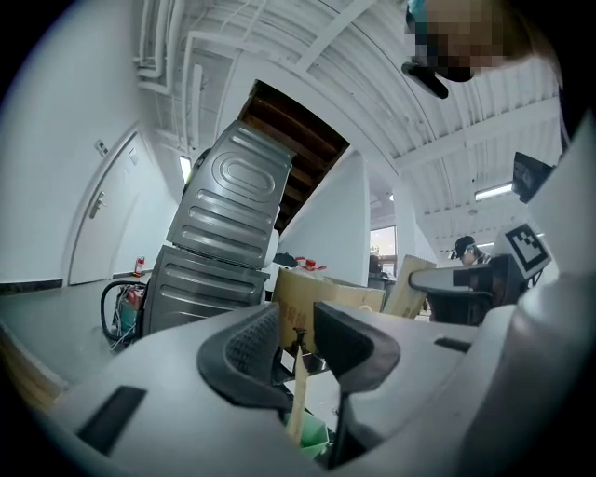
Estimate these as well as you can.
[request] If I'm looking through this camera, how far away is the spot at column 346, row 262 in m? Roughly is fine. Leave out the unit.
[reply] 1.2
[request] Tell which is farther away: the spot at column 318, row 228 or the box at column 321, row 296.
[reply] spot at column 318, row 228
[request] between the spot at column 309, row 302 and the spot at column 338, row 221 which is further from camera
[reply] spot at column 338, row 221
[request] please estimate depth for the spot at column 173, row 177
[m] Roughly is fine. Leave out the unit.
[reply] 2.4
[request] Tell me how far into the scene the spot at column 318, row 169 sits, measured from the camera. [m] Roughly is fine. Leave out the unit.
[reply] 1.8
[request] In this image, is the spot at column 323, row 168 over 4 meters away from the camera?
[reply] No.
